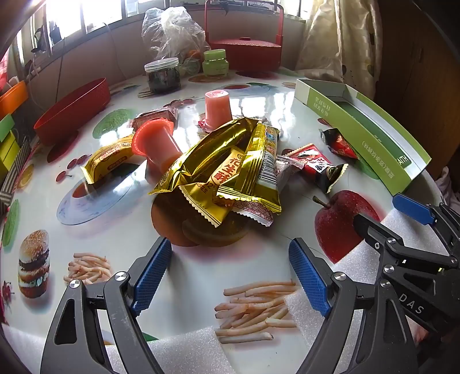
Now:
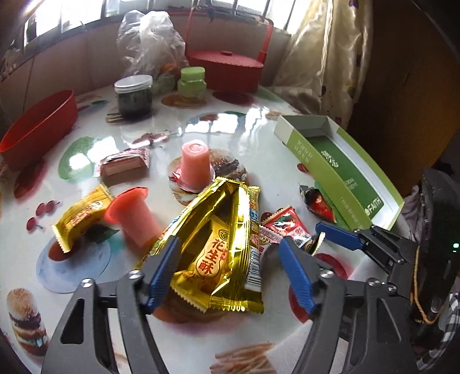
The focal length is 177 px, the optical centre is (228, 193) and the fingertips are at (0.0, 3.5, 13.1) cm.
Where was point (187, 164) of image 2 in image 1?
[210, 107]
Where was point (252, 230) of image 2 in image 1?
[268, 143]
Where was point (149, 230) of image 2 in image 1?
[171, 151]
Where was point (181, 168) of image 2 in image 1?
[205, 117]
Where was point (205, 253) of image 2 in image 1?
[222, 166]
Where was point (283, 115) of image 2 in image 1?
[300, 79]
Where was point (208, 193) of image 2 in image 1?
[227, 124]
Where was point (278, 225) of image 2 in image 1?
[299, 156]
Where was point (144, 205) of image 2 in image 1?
[168, 134]
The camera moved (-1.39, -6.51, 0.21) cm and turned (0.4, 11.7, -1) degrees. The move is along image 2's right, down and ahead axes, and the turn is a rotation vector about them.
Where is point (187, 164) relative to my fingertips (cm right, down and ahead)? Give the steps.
In image 1: (210, 107)
Lens distortion: too large to triangulate
Depth ≈ 16.7 cm
Right of the camera = (x − centre x) × depth ÷ focal length = (187 − 228) × 16.7 ÷ 177 = -3.9 cm
Down from the camera = (y − centre y) × depth ÷ focal length = (164 − 193) × 16.7 ÷ 177 = -2.7 cm
Offset = (right, down, depth) − fingertips = (-3.9, -2.7, 16.7) − (0.0, 3.5, 13.1) = (-3.9, -6.2, 3.6) cm
Between the fingers? no
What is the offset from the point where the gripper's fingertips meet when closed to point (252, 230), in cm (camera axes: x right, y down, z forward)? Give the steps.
In image 1: (268, 143)
Lens distortion: small
With the camera's turn undone = (268, 143) rotated by (-0.4, -11.7, 1) degrees = (232, 146)
Disparity in y = 146 − 230 = -84 px
Pixels from centre = 146 − 193 = -47 px
Depth = (focal length × move down − pixels from centre × move ahead) ÷ disparity = (177 × (-6.51) − (-47) × 0.21) ÷ (-84) = (-1152.27 − (-9.87)) ÷ (-84) = -1142.4 ÷ (-84) = 13.6 cm
Right of the camera = (x − centre x) × depth ÷ focal length = (252 − 228) × 13.6 ÷ 177 = 1.8 cm
Down from the camera = (y − centre y) × depth ÷ focal length = (230 − 193) × 13.6 ÷ 177 = 2.8 cm
Offset = (right, down, depth) − fingertips = (1.8, 2.8, 13.6) − (0.0, 3.5, 13.1) = (1.8, -0.7, 0.5) cm
Between the fingers? maybe
